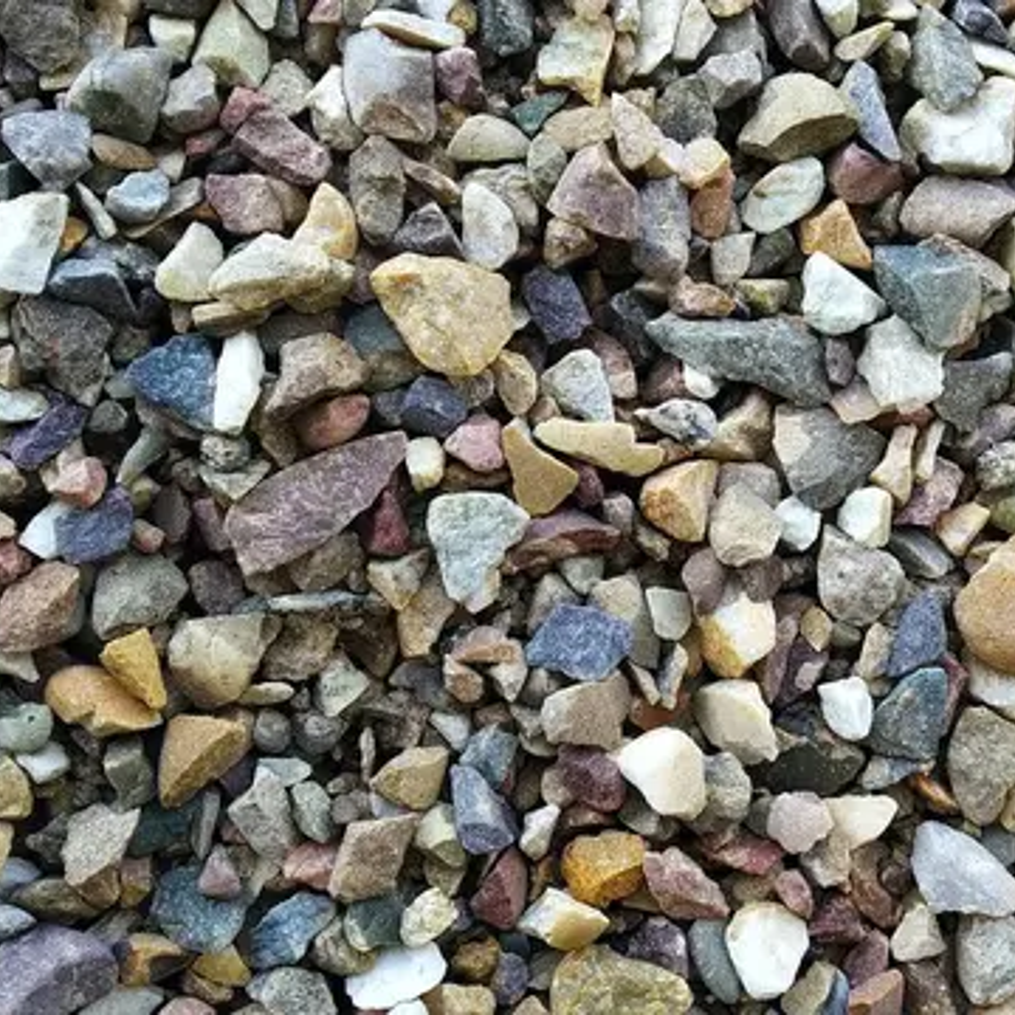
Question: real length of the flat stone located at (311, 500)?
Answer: 37 mm.

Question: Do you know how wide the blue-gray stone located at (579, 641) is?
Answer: 13 mm.

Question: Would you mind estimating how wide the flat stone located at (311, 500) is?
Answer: 15 mm.

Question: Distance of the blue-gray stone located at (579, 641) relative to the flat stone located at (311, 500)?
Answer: 55 mm.

